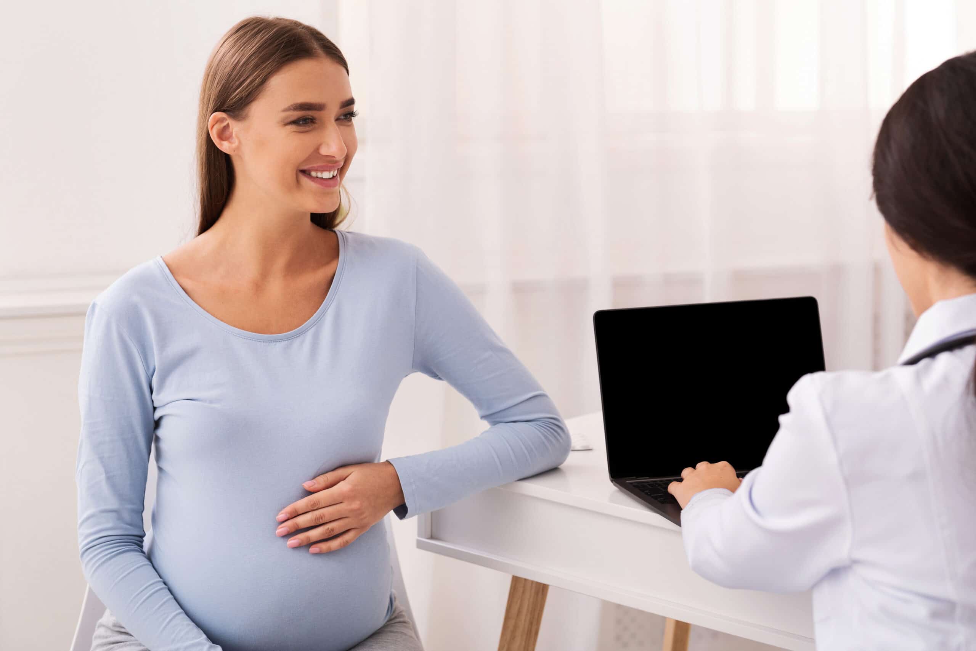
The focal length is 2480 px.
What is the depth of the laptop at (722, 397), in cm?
316.2
